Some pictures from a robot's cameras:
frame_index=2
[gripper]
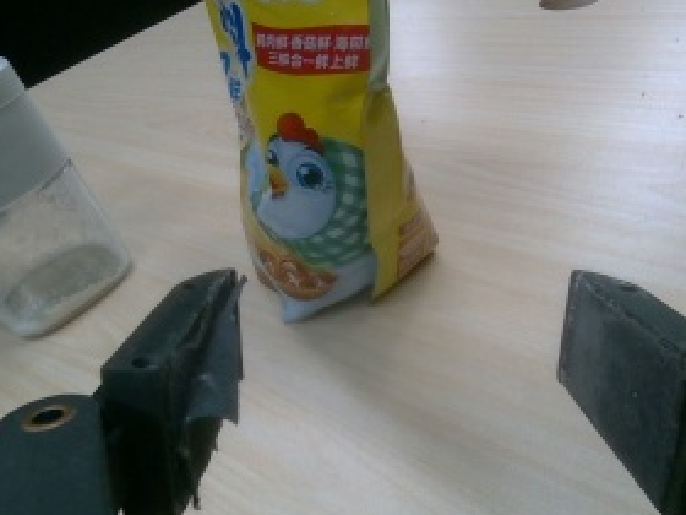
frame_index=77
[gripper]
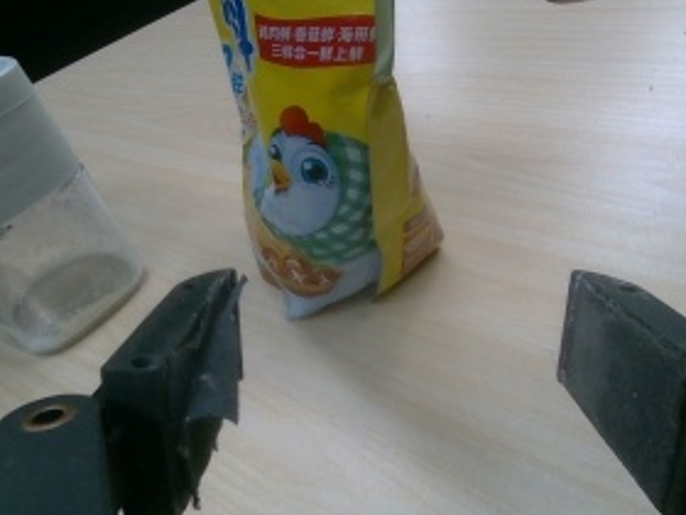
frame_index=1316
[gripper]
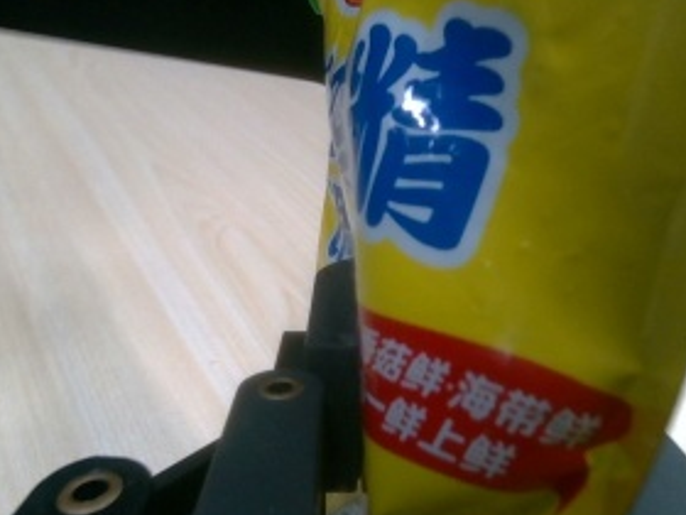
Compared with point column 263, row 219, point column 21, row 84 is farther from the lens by 6.0 centimeters.
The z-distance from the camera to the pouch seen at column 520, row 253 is 5.2 centimeters.
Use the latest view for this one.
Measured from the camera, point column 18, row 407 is 19.1 centimeters away.
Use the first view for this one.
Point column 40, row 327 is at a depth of 25.7 centimeters.
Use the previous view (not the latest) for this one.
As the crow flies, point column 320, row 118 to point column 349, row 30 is 2.7 centimeters.
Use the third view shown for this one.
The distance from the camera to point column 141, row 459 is 18.9 centimeters.
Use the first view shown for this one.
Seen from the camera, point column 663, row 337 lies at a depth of 7.3 centimeters.
